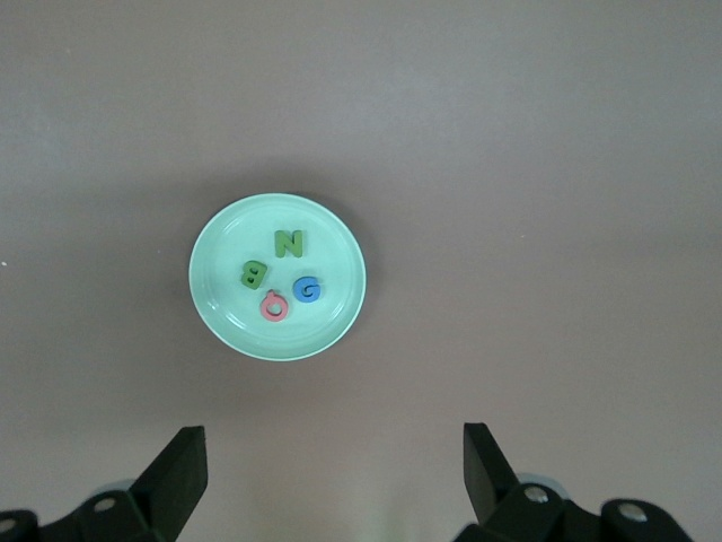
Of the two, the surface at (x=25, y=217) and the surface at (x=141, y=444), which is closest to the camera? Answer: the surface at (x=25, y=217)
